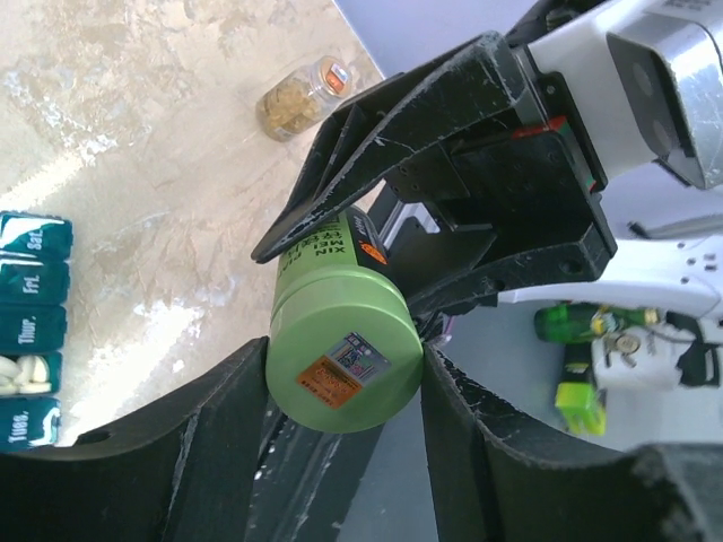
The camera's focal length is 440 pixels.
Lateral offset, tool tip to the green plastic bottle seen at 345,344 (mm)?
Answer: Right: 1 millimetre.
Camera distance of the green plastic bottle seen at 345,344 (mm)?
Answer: 131 millimetres.
